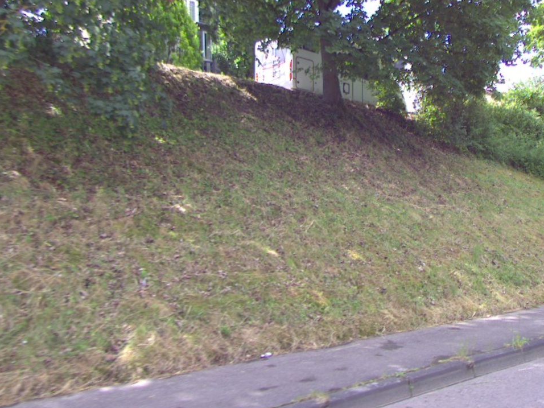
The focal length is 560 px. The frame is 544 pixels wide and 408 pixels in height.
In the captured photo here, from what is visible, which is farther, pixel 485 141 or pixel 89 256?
pixel 485 141

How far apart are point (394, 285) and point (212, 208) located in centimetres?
297

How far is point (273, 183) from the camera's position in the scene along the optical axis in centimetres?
1069

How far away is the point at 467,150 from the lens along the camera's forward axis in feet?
63.6

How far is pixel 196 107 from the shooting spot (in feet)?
43.6

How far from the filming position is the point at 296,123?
1487cm

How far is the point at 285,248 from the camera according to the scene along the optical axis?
823cm

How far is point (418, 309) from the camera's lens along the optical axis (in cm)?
768

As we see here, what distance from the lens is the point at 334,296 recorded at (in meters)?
7.24

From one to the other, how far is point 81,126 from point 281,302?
5.49m

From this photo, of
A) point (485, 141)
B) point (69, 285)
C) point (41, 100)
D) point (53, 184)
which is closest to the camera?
point (69, 285)

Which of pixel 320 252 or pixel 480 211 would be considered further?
pixel 480 211

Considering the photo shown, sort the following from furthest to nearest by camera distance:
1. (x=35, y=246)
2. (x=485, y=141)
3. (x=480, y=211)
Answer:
(x=485, y=141) > (x=480, y=211) > (x=35, y=246)

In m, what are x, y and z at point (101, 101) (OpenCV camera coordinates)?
(-2.16, -1.25, 7.38)

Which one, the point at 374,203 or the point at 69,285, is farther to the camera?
the point at 374,203

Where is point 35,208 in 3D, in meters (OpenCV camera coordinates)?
(-2.95, 0.06, 7.24)

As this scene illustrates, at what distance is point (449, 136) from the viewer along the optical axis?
758 inches

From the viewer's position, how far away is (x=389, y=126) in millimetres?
18433

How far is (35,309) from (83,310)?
16.8 inches

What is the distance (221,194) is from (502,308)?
4844 mm

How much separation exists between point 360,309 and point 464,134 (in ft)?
45.2

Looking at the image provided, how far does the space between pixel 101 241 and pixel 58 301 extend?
1453 mm

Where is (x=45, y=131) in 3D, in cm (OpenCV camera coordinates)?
(-368, -113, 948)
